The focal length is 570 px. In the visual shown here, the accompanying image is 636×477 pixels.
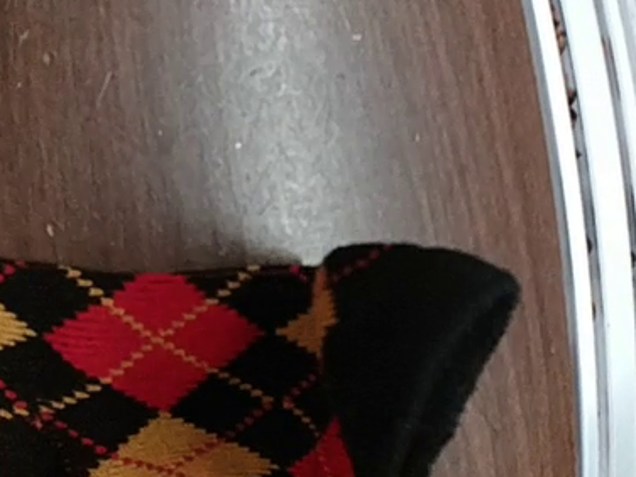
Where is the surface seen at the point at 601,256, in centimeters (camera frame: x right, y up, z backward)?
(11.4, -0.7, -21.1)

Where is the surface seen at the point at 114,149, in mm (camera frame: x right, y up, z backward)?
(-52, 22, -137)

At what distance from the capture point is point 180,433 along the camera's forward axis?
0.137m

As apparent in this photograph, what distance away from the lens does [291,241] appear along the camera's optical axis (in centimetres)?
15.8

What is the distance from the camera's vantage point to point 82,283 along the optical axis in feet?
0.428

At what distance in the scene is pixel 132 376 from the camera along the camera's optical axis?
133 mm

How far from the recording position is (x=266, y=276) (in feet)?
0.488

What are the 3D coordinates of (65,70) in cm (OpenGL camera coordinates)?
(-6.5, 4.2, -13.1)

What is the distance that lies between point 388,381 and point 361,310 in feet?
0.057

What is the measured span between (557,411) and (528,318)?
0.045m

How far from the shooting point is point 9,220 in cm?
12.7

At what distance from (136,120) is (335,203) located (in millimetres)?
60

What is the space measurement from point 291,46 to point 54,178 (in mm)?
74

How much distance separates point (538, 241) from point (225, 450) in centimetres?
13.0

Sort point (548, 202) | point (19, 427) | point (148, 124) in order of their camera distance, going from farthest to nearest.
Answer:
point (548, 202), point (148, 124), point (19, 427)

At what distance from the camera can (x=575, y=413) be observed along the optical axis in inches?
8.24

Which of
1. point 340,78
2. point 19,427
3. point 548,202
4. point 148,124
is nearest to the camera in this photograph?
point 19,427

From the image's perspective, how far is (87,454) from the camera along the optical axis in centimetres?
12.7

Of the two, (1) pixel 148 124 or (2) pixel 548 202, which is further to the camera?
(2) pixel 548 202

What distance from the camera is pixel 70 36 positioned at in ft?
0.430

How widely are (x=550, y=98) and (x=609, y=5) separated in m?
0.065

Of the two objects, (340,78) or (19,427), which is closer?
(19,427)
